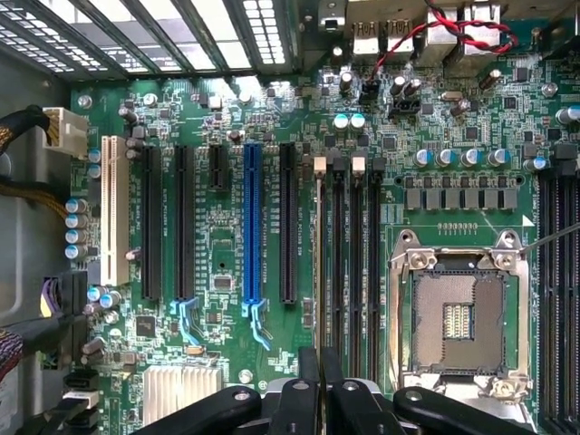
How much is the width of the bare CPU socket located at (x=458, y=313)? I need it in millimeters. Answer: 49 millimeters
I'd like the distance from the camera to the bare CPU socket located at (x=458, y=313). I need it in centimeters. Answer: 20.0 centimeters
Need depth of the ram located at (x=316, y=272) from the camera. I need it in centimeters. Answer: 20.6 centimeters
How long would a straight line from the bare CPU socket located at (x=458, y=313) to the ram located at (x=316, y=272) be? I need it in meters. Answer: 0.083 meters
